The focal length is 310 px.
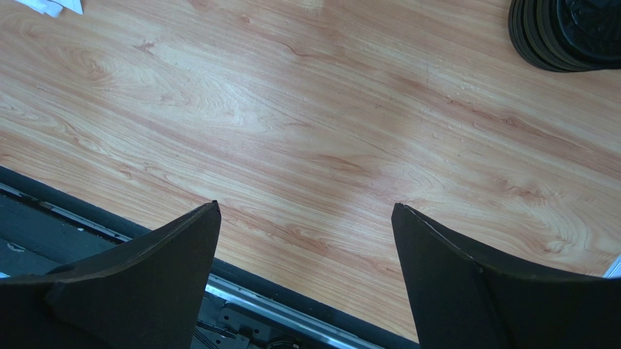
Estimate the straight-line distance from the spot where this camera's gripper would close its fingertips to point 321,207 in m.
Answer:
0.19

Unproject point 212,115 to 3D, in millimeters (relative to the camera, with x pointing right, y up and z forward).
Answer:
(-99, 61, 329)

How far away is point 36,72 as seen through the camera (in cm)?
35.2

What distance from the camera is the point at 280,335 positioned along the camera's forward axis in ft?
1.23

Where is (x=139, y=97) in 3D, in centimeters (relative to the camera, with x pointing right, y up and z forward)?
(-18.1, 8.3, 33.8)

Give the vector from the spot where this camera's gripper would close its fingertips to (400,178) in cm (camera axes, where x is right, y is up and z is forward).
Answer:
(9.4, 1.2, 16.2)

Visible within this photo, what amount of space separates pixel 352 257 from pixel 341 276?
27 mm

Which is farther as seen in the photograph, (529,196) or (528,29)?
(529,196)

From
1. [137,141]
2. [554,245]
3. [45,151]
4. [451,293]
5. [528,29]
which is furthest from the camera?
[45,151]

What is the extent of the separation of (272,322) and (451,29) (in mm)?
367

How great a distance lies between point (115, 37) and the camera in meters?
0.33

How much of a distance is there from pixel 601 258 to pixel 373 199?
0.22m

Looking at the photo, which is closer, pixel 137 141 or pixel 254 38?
pixel 254 38

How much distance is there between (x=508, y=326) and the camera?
0.06 meters

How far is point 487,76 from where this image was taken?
0.902 feet

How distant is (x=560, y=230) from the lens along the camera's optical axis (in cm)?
29.7

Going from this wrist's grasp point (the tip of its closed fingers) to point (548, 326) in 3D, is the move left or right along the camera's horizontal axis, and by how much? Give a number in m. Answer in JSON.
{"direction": "right", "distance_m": 0.044}

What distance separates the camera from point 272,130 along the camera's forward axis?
322 mm

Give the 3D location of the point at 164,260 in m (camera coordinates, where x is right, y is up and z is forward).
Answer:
(-0.043, -0.026, 0.094)

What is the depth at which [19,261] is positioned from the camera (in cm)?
42.4

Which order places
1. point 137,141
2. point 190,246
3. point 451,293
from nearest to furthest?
point 451,293
point 190,246
point 137,141

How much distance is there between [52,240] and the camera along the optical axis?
40.7 centimetres

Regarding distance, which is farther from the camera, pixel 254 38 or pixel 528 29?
pixel 254 38

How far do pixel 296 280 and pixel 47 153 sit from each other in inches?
13.34

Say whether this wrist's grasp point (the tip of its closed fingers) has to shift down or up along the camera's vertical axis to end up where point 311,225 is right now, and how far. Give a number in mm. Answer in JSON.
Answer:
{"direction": "down", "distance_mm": 39}

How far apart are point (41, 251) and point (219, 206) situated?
0.27 m

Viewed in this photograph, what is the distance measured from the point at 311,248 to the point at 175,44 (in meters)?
0.26
